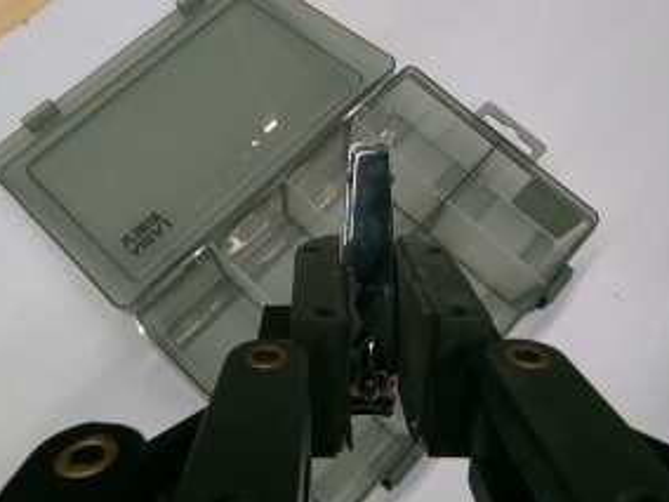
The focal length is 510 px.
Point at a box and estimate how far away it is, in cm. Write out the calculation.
Location: (175, 170)
Edge pixels: (153, 342), (421, 74)
Span in pixels = sqrt((421 - 153)^2 + (342 - 74)^2) = 379 px
Actual span ≈ 19.6 cm
Distance = focal length * actual span / span in pixels = 510 * 19.6 / 379 = 26.4 cm
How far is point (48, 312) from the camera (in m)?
0.266
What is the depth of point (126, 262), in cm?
25.9
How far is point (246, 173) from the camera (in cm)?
28.9
